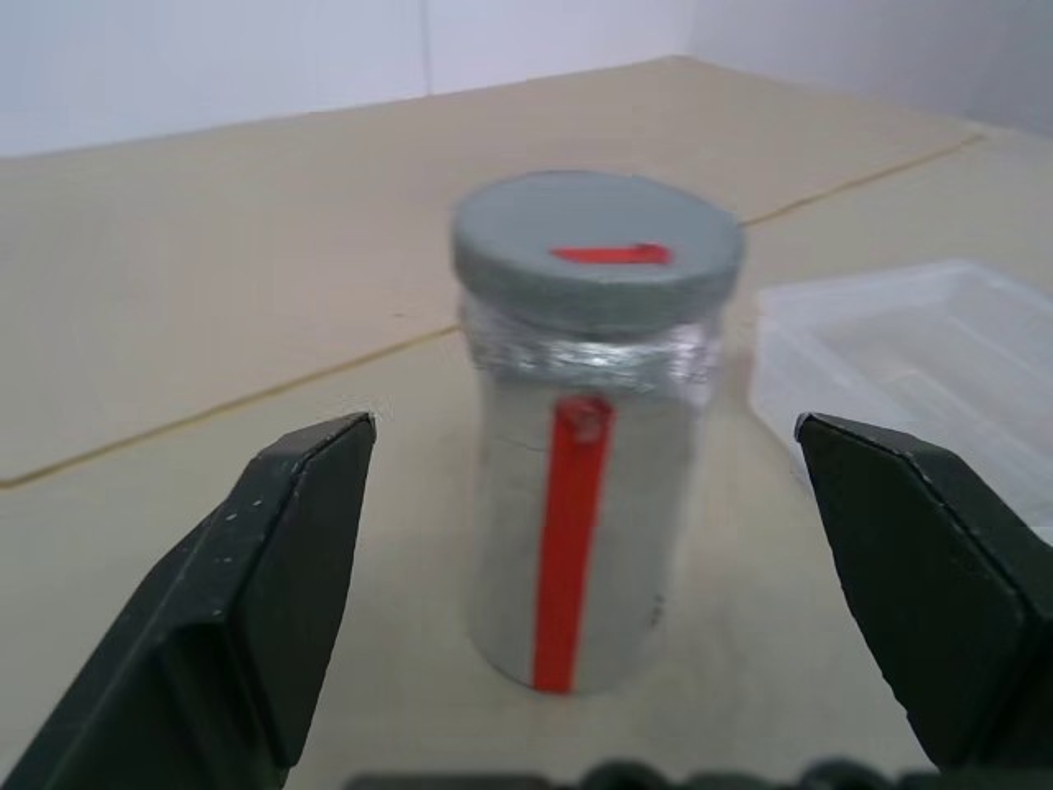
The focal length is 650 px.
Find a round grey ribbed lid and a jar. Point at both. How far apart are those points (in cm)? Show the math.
Round grey ribbed lid: at (524, 231), depth ≈ 10.9 cm
Jar: at (598, 278), depth ≈ 9.9 cm
Offset in the image plane ≈ 1.5 cm
Depth offset = 10.9 − 9.9 = 1.0 cm
Total distance = √(offset in the image plane² + depth offset²) = √(1.5² + 1.0²) = 1.8 cm
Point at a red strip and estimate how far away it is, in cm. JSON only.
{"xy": [583, 420], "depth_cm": 11.1}
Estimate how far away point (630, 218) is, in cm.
11.4
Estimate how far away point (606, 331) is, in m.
0.10
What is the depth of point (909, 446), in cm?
7.9
